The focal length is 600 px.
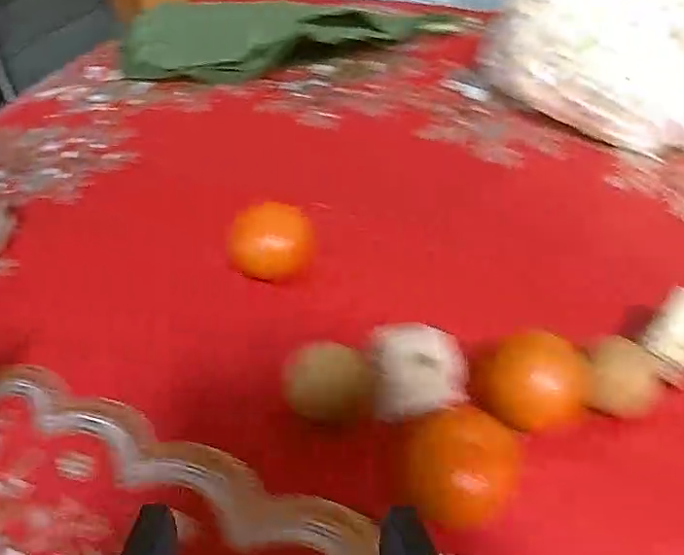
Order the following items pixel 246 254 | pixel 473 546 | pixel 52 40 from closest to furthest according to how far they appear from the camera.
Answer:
pixel 473 546
pixel 246 254
pixel 52 40

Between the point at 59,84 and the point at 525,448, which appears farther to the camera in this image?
the point at 59,84

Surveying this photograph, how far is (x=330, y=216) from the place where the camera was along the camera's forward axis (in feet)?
0.917

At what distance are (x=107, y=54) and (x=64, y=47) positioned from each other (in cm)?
202.7

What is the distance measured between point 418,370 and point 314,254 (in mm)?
97

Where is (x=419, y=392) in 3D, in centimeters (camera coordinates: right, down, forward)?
(2.4, 3.4, 17.8)

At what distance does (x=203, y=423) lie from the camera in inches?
7.82

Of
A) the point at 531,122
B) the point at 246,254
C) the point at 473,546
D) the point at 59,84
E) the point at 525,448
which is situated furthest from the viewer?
the point at 59,84

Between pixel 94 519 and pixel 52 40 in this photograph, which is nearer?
pixel 94 519

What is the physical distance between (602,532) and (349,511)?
0.263 ft

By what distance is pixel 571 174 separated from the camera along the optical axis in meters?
0.296

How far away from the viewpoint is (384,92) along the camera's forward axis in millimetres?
372

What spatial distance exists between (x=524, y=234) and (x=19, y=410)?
0.226 m

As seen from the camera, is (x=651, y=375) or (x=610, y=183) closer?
(x=651, y=375)

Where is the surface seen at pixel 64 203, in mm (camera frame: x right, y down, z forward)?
(-155, -46, 313)

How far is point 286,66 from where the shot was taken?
1.374 ft

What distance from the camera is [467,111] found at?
348mm

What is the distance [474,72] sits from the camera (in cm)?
39.2

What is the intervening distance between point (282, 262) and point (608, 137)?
203 mm

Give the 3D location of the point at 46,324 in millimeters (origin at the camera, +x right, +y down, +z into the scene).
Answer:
(-130, 18, 242)

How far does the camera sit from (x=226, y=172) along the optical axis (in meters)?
0.315

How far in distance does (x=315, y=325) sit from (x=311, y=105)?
7.33 inches

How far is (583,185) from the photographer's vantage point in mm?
288
